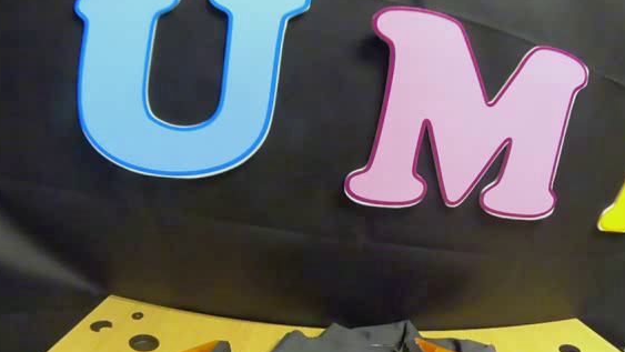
**Question:** Estimate the distance from the camera to point column 455, row 86.
**Answer:** It's about 43.9 cm away.

**Question:** Distance from point column 210, row 350 to point column 543, row 68?
**Answer:** 55.7 cm

**Question:** the depth at point column 424, row 167?
**Answer:** It's roughly 47.3 cm from the lens.

